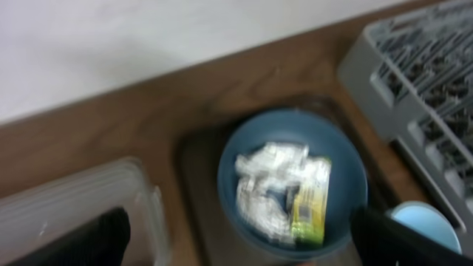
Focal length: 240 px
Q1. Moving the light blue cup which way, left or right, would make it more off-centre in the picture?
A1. right

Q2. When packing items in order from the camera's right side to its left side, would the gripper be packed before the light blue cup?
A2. no

